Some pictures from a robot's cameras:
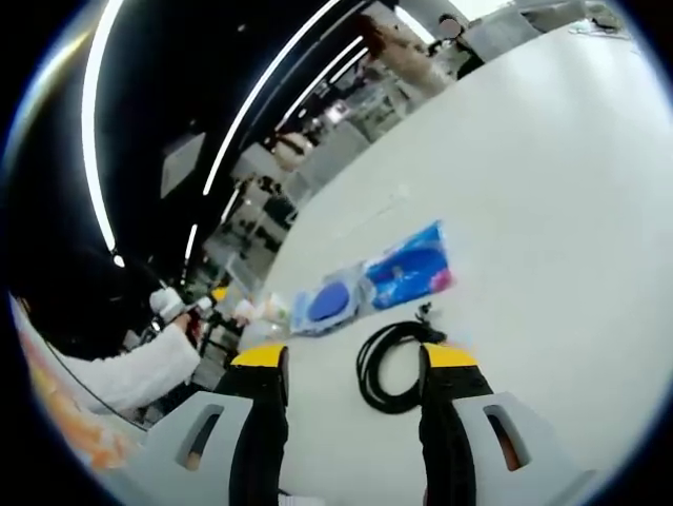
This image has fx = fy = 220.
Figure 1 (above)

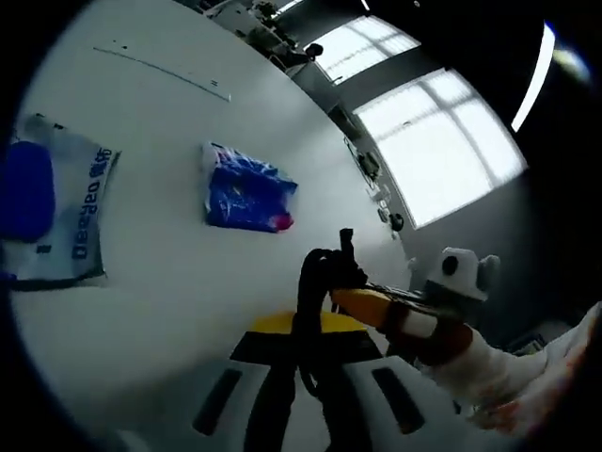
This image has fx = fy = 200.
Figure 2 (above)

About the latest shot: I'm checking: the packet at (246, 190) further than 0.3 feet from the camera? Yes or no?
Yes

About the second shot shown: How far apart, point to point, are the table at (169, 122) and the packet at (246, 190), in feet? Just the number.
0.4

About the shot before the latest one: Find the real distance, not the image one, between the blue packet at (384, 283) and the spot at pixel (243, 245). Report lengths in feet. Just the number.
15.8

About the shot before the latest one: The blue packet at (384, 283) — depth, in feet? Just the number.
1.0

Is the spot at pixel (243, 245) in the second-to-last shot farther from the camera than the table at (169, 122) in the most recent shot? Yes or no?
Yes

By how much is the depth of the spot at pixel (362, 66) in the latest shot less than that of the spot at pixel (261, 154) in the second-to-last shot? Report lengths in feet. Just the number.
7.0

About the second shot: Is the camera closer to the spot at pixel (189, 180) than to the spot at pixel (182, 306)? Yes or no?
No

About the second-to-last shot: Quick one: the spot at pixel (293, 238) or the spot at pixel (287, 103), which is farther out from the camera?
spot at pixel (287, 103)

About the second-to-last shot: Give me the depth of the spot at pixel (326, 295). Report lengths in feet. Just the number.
1.4

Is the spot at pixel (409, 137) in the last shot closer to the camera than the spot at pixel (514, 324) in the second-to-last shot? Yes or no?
No

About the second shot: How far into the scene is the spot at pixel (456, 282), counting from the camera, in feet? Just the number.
0.5

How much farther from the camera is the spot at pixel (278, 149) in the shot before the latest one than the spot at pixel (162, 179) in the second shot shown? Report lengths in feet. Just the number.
8.1

